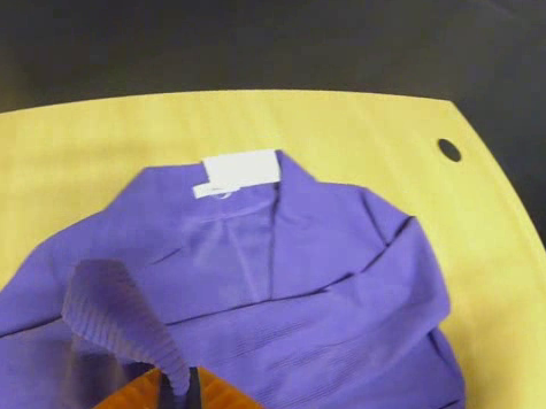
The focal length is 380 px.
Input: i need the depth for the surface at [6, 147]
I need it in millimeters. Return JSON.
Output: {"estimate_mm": 390}
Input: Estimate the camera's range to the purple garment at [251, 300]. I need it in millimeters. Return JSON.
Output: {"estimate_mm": 367}
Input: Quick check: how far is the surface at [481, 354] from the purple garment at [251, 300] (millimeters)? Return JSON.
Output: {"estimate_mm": 374}
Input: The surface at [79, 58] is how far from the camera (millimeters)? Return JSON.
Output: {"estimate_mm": 393}
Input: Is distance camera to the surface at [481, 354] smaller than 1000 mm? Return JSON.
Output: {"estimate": true}
